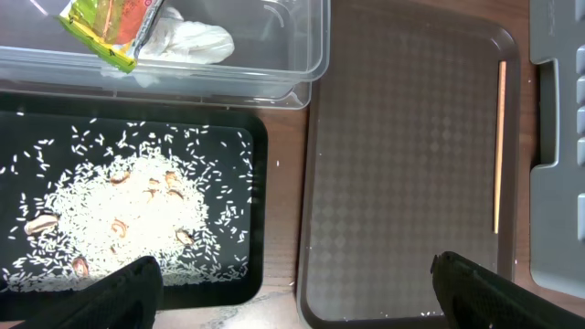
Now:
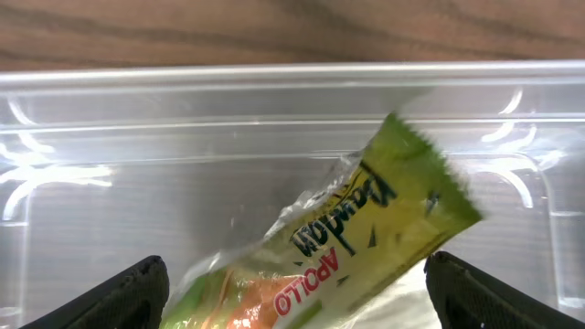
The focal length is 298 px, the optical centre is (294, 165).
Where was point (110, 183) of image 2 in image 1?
out of view
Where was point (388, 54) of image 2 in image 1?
out of view
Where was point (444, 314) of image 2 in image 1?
on the gripper
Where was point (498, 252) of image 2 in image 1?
[267, 47]
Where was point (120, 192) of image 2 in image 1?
out of view
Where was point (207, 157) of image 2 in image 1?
out of view
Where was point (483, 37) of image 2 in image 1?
out of view
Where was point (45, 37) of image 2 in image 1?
out of view
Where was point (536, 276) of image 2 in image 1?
[283, 59]
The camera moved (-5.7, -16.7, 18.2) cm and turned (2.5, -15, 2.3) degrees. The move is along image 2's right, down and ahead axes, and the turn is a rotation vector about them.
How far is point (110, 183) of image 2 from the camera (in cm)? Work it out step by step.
Same point in image 1: out of view, so can't triangulate
Depth ≈ 16.7 cm
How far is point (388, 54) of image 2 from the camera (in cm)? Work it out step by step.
Same point in image 1: out of view, so can't triangulate
Depth ≈ 17.5 cm
